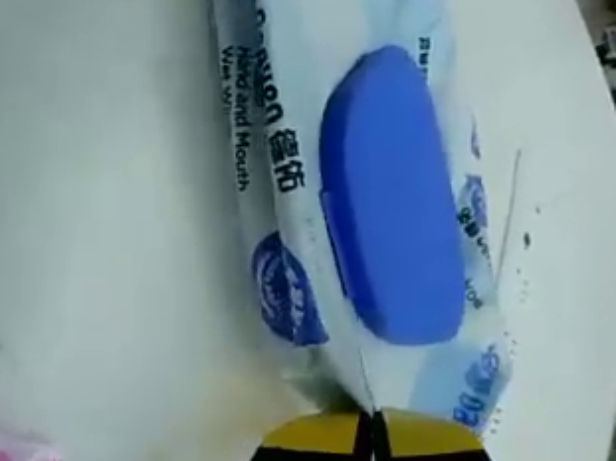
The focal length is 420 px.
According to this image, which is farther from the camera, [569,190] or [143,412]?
[569,190]

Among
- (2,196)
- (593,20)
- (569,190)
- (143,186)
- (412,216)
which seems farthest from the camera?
(593,20)

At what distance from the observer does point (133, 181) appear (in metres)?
0.097

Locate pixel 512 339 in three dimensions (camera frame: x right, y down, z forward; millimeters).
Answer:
(122, 67, 228)

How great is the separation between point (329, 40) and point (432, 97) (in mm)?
56

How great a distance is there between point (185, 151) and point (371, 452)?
9.0 cm

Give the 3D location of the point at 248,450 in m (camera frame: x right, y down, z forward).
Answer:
(-0.019, 0.065, 0.112)

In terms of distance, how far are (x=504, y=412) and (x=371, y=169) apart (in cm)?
19.0

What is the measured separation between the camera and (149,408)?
0.095 metres

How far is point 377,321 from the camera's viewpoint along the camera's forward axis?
0.412 feet

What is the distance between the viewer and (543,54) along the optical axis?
1.054ft

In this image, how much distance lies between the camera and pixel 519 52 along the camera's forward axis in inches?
10.80

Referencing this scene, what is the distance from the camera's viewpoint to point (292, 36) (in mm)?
104

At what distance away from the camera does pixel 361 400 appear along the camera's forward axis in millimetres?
110

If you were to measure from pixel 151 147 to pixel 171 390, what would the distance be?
6.2cm

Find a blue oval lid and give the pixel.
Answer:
(357, 186)

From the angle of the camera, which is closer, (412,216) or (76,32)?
(76,32)

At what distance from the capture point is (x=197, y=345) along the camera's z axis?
10.6cm
